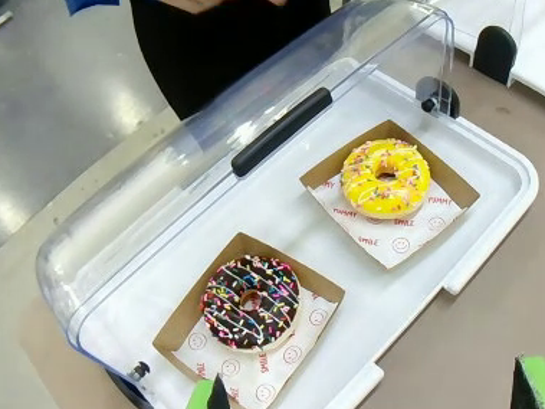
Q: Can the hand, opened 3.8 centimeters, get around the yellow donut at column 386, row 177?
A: no
